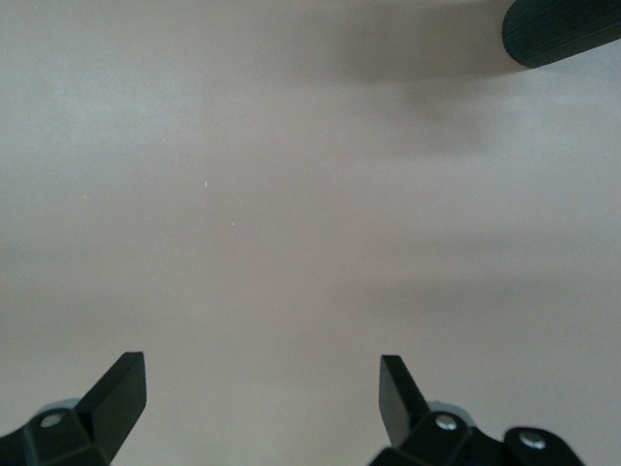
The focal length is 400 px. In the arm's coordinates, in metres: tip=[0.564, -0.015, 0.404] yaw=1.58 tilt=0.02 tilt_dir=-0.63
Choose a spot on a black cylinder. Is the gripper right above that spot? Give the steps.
Black cylinder: at (569, 16)
Where the gripper would land: (285, 224)
Gap right in the picture ≈ 0.282 m
Gap up in the picture ≈ 0.222 m
Picture right, in the arm's axes = (cos(yaw), sin(yaw)) = (cos(1.58), sin(1.58)) = (-0.009, 1.000)
Picture up, in the arm's axes = (-sin(yaw), cos(yaw)) = (-1.000, -0.009)
Move = gap right · picture right + gap up · picture up = 0.282 · (-0.009, 1.000) + 0.222 · (-1.000, -0.009) = (-0.225, 0.280) m
New position = tip + move = (0.564, -0.015) + (-0.225, 0.280) = (0.339, 0.265) m
Distance to move = √((-0.225)² + 0.280²) = 0.359 m
Lined up (within 0.02 m)? 0.359 ≥ 0.02, so no
